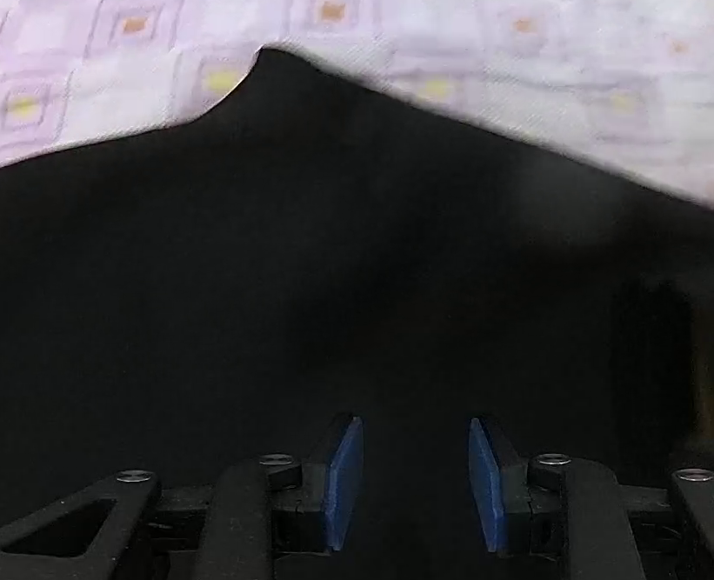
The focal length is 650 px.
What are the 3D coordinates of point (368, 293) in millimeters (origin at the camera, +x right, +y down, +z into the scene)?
(4, 1, 201)

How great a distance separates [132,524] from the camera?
0.08m

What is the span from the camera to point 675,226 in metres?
0.22

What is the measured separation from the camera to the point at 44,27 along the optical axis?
23.5cm

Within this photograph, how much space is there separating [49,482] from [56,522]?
0.12m

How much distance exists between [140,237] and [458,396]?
0.12 metres

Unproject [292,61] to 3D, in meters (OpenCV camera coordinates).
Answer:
(-0.026, -0.086, 0.226)

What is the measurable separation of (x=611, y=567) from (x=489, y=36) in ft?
0.77

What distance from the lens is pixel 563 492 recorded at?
84 millimetres

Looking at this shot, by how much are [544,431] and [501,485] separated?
0.10m

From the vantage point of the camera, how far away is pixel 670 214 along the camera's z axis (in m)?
0.22

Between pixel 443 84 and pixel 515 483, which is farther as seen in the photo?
pixel 443 84

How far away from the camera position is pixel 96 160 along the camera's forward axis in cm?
20.5

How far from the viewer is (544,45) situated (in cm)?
24.9

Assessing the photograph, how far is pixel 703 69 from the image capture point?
25.5 centimetres

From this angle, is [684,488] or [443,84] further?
[443,84]

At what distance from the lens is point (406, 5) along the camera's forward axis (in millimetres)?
250

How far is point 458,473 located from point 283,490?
0.338ft

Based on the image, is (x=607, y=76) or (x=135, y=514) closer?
(x=135, y=514)

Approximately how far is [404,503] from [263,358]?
0.06 metres

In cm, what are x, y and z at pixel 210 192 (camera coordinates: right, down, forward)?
(-5.0, -3.2, 20.6)
